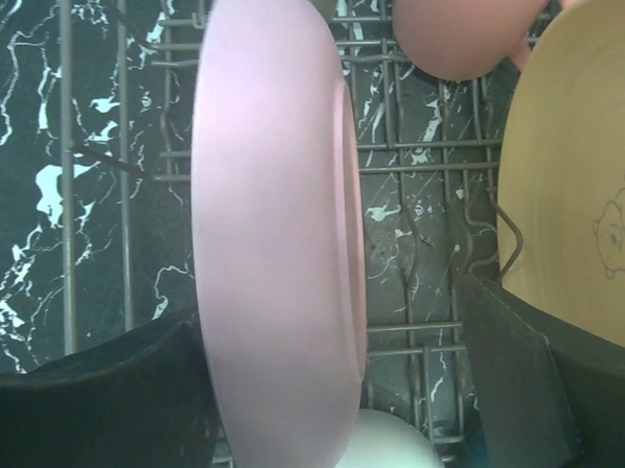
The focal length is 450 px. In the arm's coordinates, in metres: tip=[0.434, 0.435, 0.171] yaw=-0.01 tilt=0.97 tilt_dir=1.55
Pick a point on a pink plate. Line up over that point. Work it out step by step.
Pink plate: at (277, 197)
Where the gripper would land: (338, 277)
Error right in the picture ≈ -0.012 m
Error up in the picture ≈ 0.018 m
Picture right, in the arm's axes = (cos(yaw), sin(yaw)) = (cos(-0.01), sin(-0.01)) = (1.000, -0.010)
Picture up, in the arm's axes = (-sin(yaw), cos(yaw)) = (0.010, 1.000)
Move = error right × picture right + error up × picture up = -0.012 × (1.000, -0.010) + 0.018 × (0.010, 1.000) = (-0.012, 0.018) m
Goal = tip + move = (0.434, 0.435) + (-0.012, 0.018) = (0.422, 0.453) m
Distance to move = √((-0.012)² + 0.018²) = 0.022 m
Lined up before the move (within 0.02 m)? 0.022 ≥ 0.02, so no
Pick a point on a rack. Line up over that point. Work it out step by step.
Rack: at (431, 120)
Where the gripper would land: (338, 277)
Error right in the picture ≈ 0.059 m
Error up in the picture ≈ 0.100 m
Picture right, in the arm's axes = (cos(yaw), sin(yaw)) = (cos(-0.01), sin(-0.01)) = (1.000, -0.010)
Picture up, in the arm's axes = (-sin(yaw), cos(yaw)) = (0.010, 1.000)
Move = error right × picture right + error up × picture up = 0.059 × (1.000, -0.010) + 0.100 × (0.010, 1.000) = (0.060, 0.099) m
Goal = tip + move = (0.434, 0.435) + (0.060, 0.099) = (0.494, 0.534) m
Distance to move = √(0.060² + 0.099²) = 0.116 m
Lined up before the move (within 0.02 m)? 0.116 ≥ 0.02, so no
